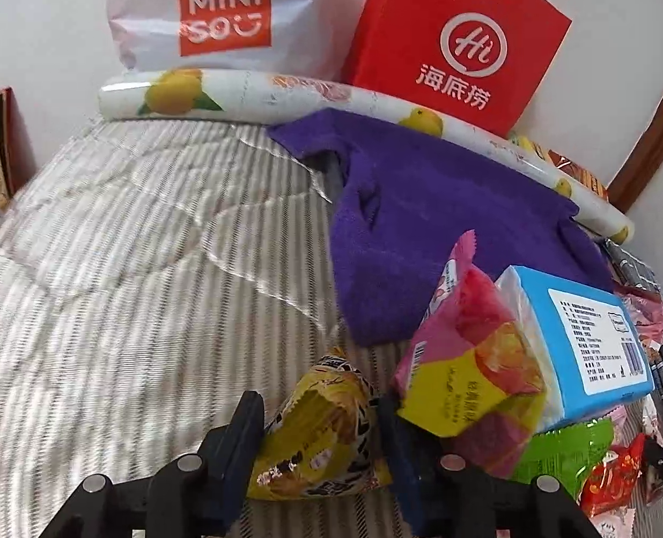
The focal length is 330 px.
Operator: i need the depth for the spot at pixel [282, 337]
Report lengths in cm. Say it as you would aloud.
Robot: sixteen centimetres
Operator: i need the depth for the spot at pixel [535, 492]
Report lengths in cm. Say it as you would aloud.
Robot: six centimetres
Operator: i need the depth for the spot at pixel [369, 331]
Report lengths in cm. Say it as you would aloud.
Robot: seventeen centimetres
Operator: i need the depth for the spot at pixel [194, 469]
Report lengths in cm. Say it as you would aloud.
Robot: six centimetres
Operator: i need the depth for the spot at pixel [318, 414]
Report lengths in cm. Say it as you would aloud.
Robot: nine centimetres
